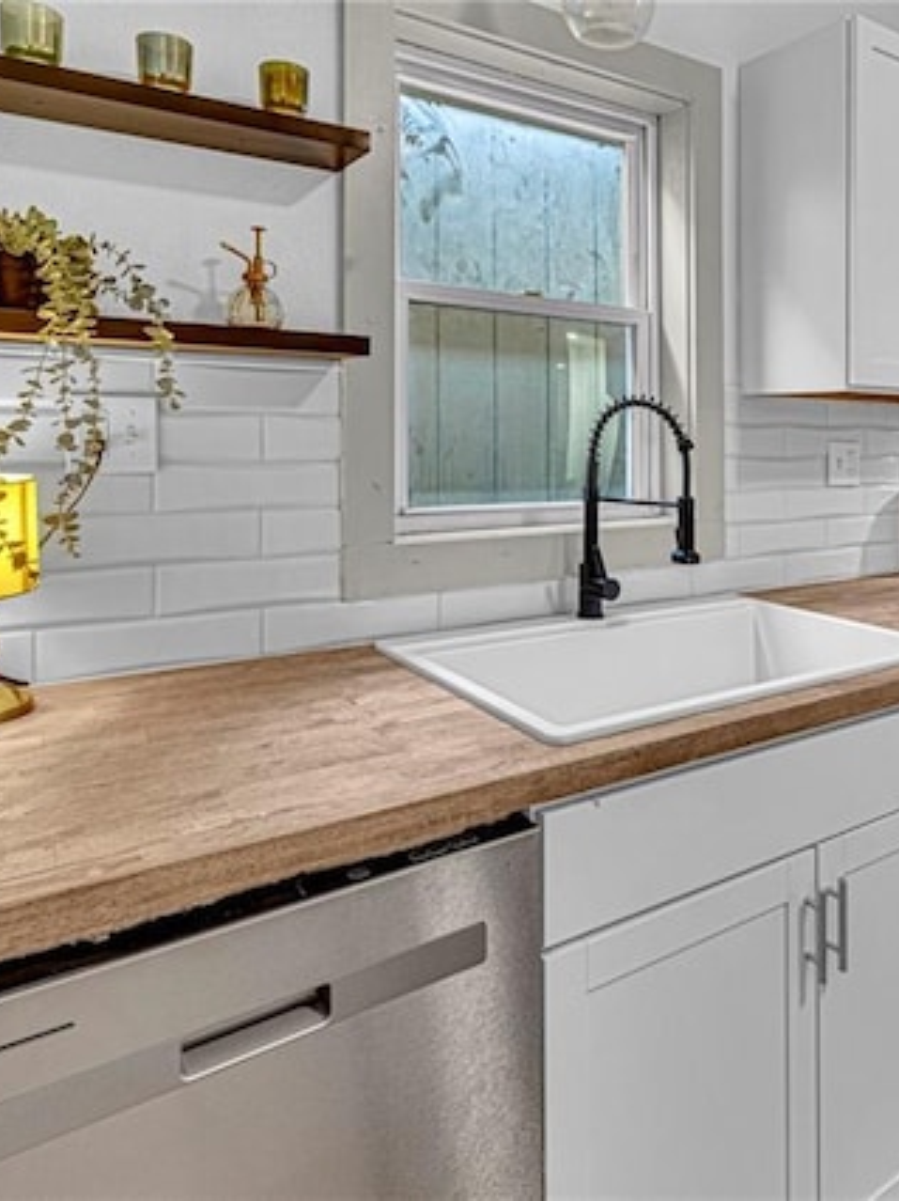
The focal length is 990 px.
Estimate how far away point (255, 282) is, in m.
1.505
